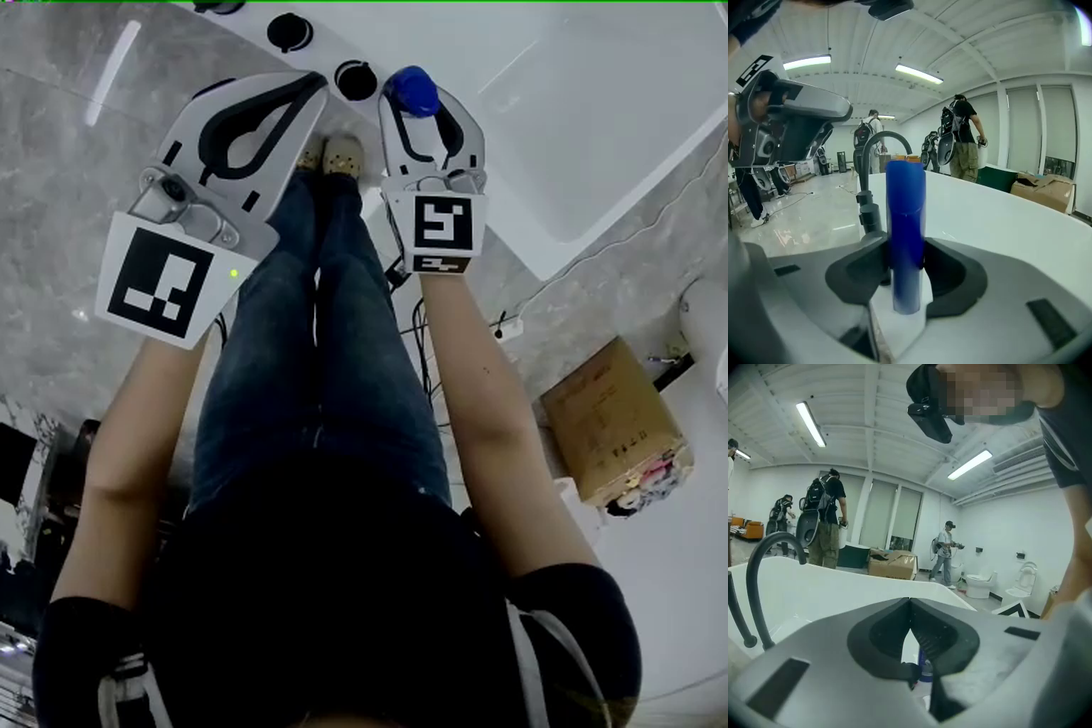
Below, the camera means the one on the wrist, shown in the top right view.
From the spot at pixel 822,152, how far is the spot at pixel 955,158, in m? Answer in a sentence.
Between the spot at pixel 822,152 and the spot at pixel 955,158, the distance is 5.68 meters.
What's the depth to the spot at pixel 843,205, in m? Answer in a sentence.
The range from the camera to the spot at pixel 843,205 is 1.67 meters.
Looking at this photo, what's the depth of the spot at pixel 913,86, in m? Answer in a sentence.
In this image, the depth of the spot at pixel 913,86 is roughly 2.40 meters.
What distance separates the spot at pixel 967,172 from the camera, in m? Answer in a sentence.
The picture puts the spot at pixel 967,172 at a depth of 1.44 meters.
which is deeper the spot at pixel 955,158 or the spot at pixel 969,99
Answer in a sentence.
Of the spot at pixel 955,158 and the spot at pixel 969,99, the one sitting further away is the spot at pixel 969,99.
